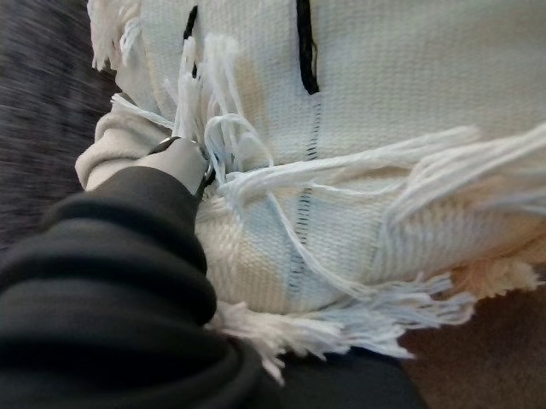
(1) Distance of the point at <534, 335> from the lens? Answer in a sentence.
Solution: The point at <534, 335> appears at a camera distance of 25.9 cm.
